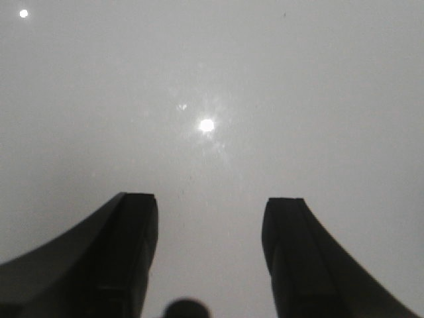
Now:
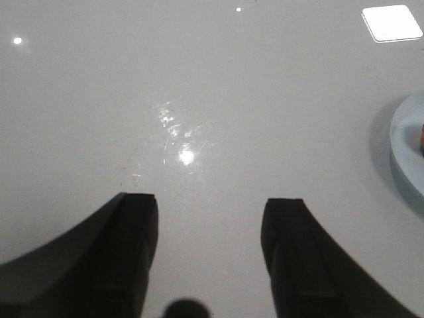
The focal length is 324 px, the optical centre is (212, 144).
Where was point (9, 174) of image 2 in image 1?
hidden
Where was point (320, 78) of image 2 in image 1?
[374, 124]
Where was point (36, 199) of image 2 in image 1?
hidden
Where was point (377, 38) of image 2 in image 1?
out of view
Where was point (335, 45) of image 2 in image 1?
[391, 73]
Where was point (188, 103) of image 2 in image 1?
[209, 167]
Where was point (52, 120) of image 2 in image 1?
[52, 197]
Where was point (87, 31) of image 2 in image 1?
[82, 68]
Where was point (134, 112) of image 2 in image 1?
[145, 182]
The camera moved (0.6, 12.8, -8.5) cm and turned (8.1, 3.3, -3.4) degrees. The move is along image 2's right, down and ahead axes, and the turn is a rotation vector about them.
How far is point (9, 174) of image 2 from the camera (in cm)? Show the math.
Same point in image 1: hidden, so can't triangulate
Depth by eye ≈ 38.9 cm
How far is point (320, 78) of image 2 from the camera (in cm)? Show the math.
Same point in image 1: (374, 124)
Lens distortion: small
With the camera's turn undone = (374, 124) rotated by (-8.1, -3.3, 3.4) degrees = (351, 179)
Disparity in y = 179 − 78 = 101 px
Pixels from centre = 179 − 144 = 35 px
Depth = (focal length × move down − pixels from centre × move ahead) / disparity = (324 × 12.8 − 35 × (-8.5)) / 101 = (4147.2 − (-297.5)) / 101 = 4444.7 / 101 = 44.0 cm
